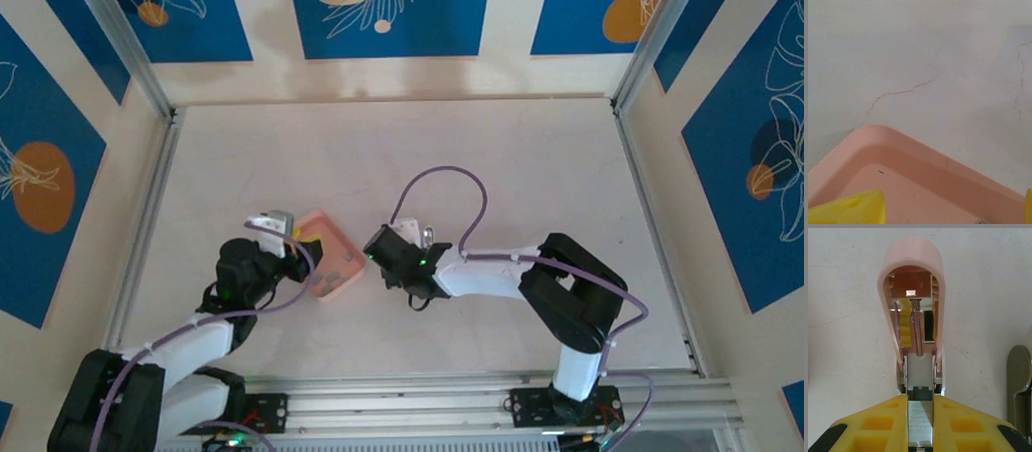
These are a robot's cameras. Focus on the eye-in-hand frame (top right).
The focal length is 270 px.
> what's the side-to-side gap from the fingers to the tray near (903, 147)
Left: 3.8 cm
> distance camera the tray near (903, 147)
About 20.2 cm
